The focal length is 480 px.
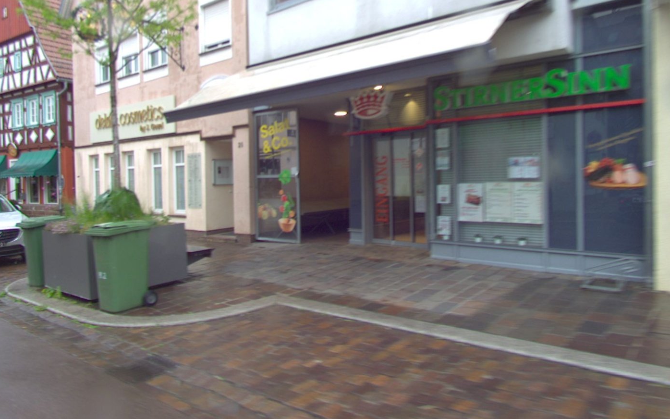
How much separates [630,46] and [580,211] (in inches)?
84.7

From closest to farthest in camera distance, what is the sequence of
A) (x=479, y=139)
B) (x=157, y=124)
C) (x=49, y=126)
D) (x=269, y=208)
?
1. (x=479, y=139)
2. (x=269, y=208)
3. (x=157, y=124)
4. (x=49, y=126)

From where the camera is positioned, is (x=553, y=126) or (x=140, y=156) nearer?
(x=553, y=126)

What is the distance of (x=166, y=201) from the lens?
13.3 m

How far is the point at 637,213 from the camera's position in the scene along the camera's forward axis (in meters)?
6.26

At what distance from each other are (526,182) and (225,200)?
8032 mm

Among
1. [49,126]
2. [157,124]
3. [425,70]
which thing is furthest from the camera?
[49,126]

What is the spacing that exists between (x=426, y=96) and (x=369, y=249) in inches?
117

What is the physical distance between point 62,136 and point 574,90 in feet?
65.0

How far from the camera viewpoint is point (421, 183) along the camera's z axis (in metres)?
9.22

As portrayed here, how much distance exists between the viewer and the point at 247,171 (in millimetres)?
11134

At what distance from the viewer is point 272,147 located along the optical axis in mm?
11143

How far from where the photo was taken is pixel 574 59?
6620 mm

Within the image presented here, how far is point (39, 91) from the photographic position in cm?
2041

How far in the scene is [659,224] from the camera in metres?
5.91

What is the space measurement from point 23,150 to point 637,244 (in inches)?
953

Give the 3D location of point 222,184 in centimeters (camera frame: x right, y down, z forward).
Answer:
(-301, -65, 1263)

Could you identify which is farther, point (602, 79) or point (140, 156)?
point (140, 156)

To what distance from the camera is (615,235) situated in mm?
6448

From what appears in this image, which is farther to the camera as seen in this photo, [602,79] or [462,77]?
[462,77]

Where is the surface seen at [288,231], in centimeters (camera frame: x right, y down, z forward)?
(-120, 54, 1228)

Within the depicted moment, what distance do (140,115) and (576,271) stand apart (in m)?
11.9

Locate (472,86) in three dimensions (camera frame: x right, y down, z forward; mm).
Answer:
(2107, -1836, 7373)
